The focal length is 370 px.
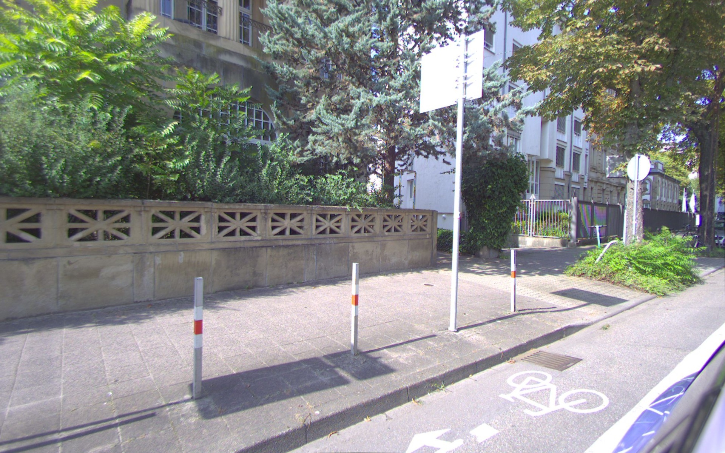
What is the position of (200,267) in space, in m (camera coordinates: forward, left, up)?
(5.67, 2.37, -0.66)

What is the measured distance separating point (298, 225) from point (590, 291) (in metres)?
5.93

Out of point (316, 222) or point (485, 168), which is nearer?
point (316, 222)

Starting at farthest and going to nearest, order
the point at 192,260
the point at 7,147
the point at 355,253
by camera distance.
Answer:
the point at 355,253, the point at 192,260, the point at 7,147

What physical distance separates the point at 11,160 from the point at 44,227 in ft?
2.62

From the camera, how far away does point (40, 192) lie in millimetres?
4467

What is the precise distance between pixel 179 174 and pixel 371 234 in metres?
3.93

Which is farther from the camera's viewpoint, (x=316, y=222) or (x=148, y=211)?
(x=316, y=222)

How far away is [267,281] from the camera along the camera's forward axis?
642 centimetres

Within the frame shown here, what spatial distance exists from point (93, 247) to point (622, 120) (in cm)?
1192

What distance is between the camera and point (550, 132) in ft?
91.6

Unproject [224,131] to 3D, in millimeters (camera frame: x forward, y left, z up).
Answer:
(7148, 2531, 1654)

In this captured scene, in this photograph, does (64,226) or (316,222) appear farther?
(316,222)

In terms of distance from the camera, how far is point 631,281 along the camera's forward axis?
324 inches

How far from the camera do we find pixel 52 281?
4511 millimetres

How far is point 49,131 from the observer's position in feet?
16.1

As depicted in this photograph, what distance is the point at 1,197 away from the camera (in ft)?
13.8

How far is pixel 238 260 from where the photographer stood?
6.04 m

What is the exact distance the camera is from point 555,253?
43.0ft

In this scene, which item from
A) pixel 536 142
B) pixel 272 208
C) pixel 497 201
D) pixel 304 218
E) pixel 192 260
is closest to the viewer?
pixel 192 260

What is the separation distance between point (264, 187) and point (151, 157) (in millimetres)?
1855

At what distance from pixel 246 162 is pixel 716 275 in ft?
41.3

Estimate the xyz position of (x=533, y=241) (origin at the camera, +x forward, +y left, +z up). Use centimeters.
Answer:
(1801, -846, -88)
